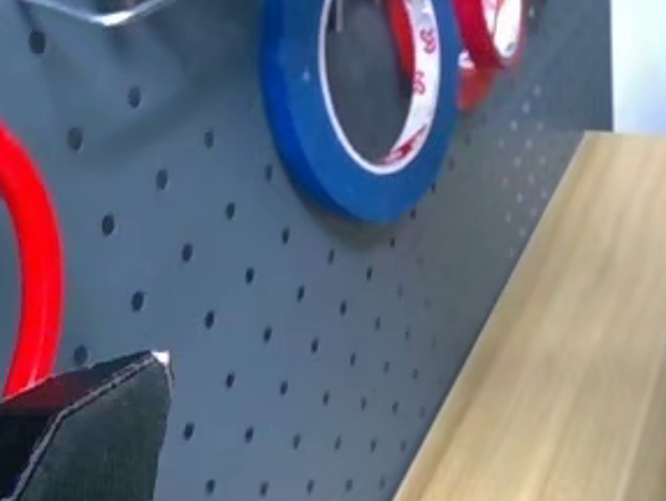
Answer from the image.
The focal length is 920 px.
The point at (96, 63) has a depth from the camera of 22.8 centimeters.
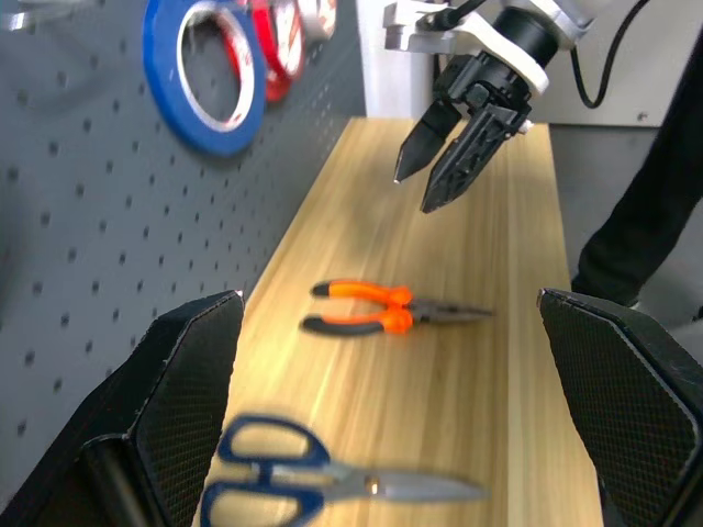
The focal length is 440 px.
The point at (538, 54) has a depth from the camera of 28.4 centimeters.
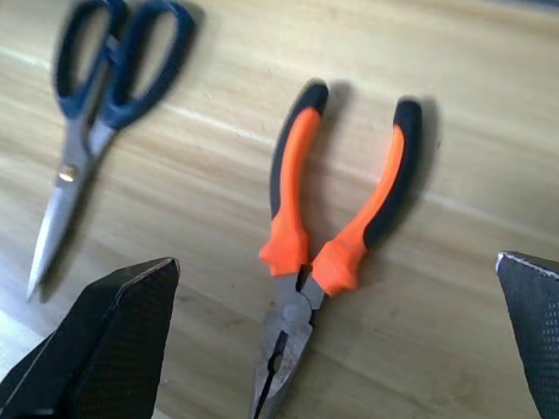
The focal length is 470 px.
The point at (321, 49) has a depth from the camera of 23.2 centimeters.
